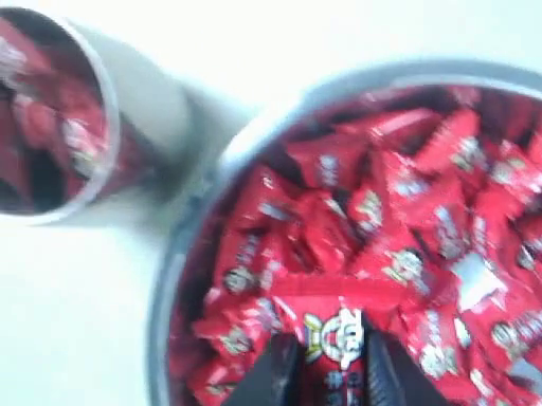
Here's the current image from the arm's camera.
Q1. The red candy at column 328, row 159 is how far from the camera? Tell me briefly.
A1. Estimated at 20.5 cm.

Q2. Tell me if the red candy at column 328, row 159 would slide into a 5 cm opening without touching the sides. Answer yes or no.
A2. Yes.

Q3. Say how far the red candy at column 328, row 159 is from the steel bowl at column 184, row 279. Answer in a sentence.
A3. I'd say 7.5 cm.

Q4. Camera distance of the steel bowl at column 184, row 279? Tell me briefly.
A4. About 21.0 cm from the camera.

